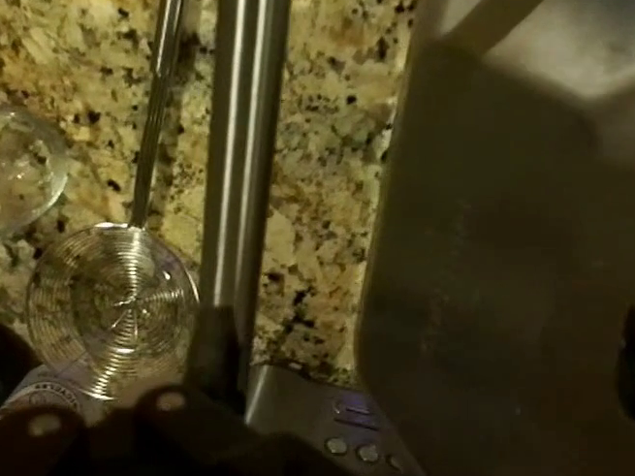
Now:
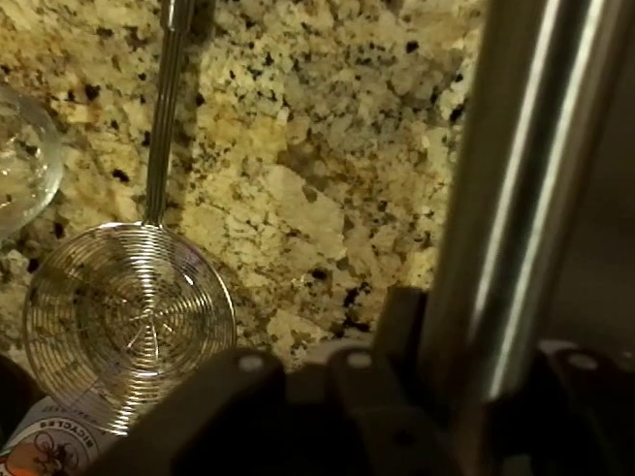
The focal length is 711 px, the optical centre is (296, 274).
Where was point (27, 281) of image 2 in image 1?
[32, 266]
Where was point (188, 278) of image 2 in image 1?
[165, 273]
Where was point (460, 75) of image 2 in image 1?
[389, 124]
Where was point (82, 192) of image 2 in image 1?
[82, 196]
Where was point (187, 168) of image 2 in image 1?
[168, 183]
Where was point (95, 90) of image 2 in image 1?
[96, 116]
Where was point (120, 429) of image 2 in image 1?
[100, 394]
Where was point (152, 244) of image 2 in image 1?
[137, 243]
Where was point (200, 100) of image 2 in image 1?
[180, 129]
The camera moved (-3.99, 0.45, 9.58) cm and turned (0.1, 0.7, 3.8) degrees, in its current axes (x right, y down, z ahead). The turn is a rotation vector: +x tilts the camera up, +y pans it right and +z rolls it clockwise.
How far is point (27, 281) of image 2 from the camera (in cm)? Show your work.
Match in image 1: (32, 266)
Lens distortion: small
Corrected for the turn = (32, 266) rotated by (-0.1, -0.7, -3.8) degrees = (22, 285)
Parallax in x = 22 - 27 = -5 px, too small to triangulate
Estimated depth ≈ 50.0 cm
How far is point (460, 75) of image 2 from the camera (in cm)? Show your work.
Match in image 1: (389, 124)
Lens distortion: small
Corrected for the turn = (389, 124) rotated by (-0.1, -0.7, -3.8) degrees = (370, 120)
Parallax in x = 370 - 460 = -90 px
Pixels from centre = 370 - 296 = 74 px
Depth = (focal length × move right - pixels from centre × move ahead) / parallax = (711 × (-3.99) - 74 × 9.58) / (-90) = (-2836.89 - 708.92) / (-90) = -3545.81 / (-90) = 39.4 cm
